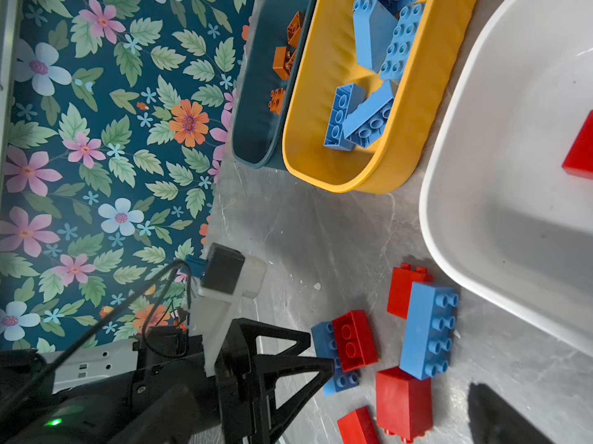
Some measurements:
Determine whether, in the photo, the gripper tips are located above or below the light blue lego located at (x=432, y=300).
below

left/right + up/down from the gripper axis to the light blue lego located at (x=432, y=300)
right 0.079 metres, down 0.038 metres

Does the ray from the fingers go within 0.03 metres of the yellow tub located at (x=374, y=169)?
no

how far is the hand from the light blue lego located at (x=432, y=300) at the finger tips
0.134 metres

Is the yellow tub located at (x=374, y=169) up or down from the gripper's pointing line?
up

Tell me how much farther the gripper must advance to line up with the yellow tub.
0.158 metres

